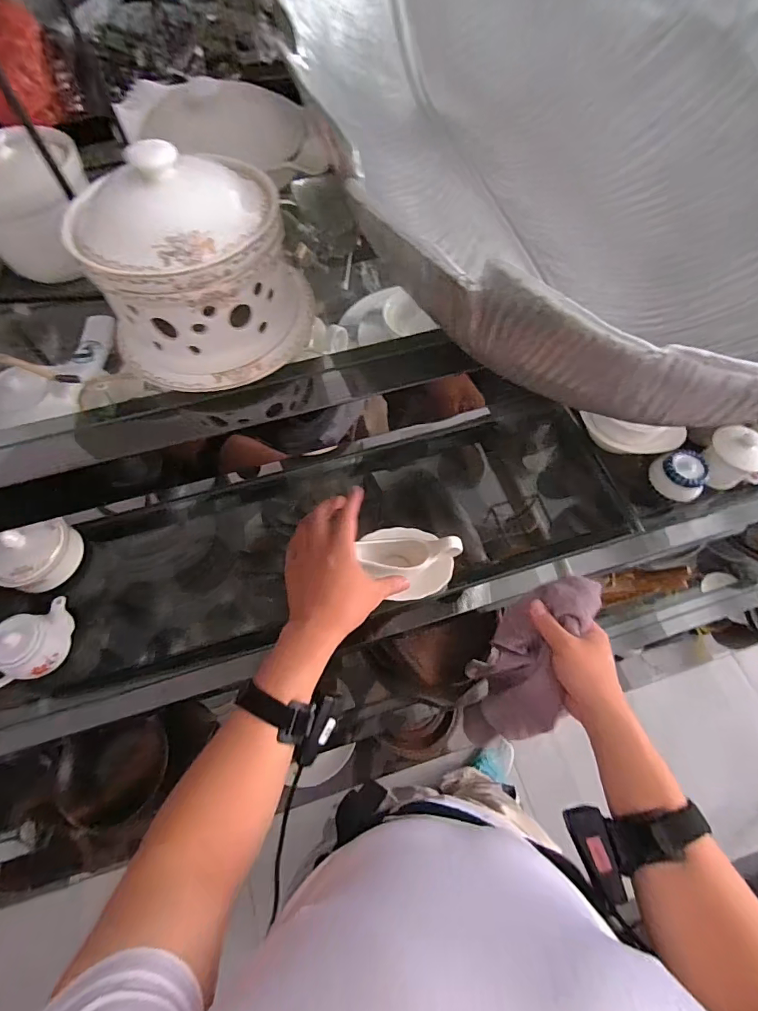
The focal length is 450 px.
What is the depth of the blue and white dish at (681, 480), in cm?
61.4
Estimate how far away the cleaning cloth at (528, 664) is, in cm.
54.6
